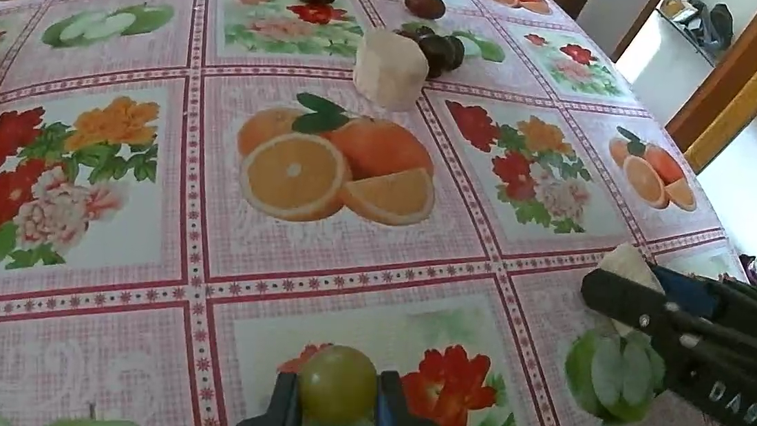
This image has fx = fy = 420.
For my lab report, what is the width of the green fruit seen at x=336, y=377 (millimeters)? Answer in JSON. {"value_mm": 21}
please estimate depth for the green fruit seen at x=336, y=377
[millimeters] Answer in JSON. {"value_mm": 108}
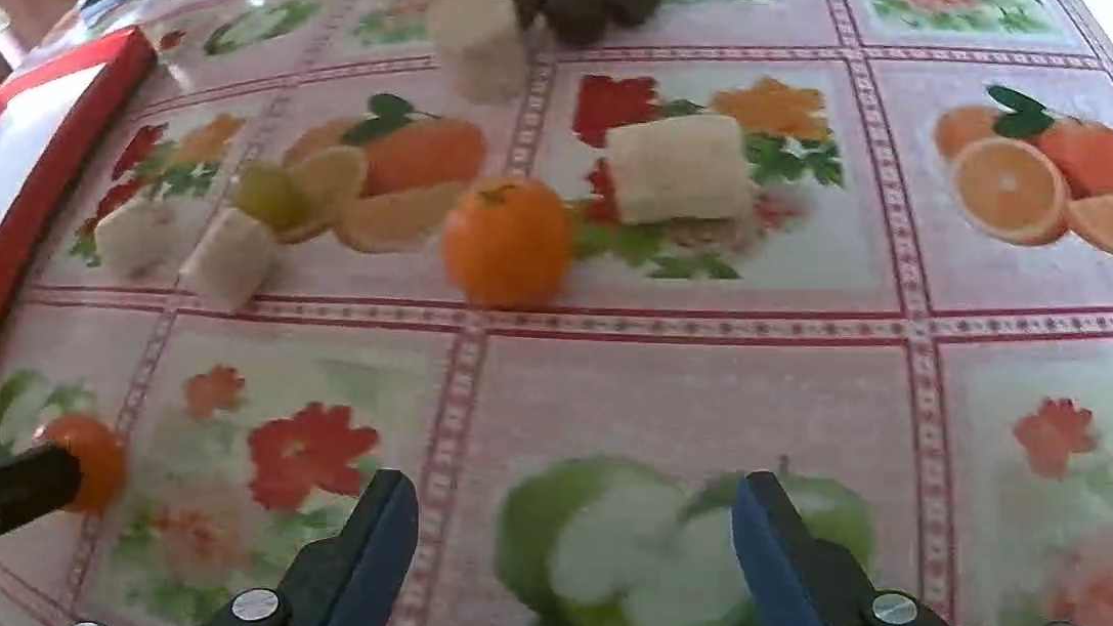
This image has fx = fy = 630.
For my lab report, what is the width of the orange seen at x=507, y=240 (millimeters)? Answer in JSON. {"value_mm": 34}
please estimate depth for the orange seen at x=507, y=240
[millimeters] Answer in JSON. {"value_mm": 158}
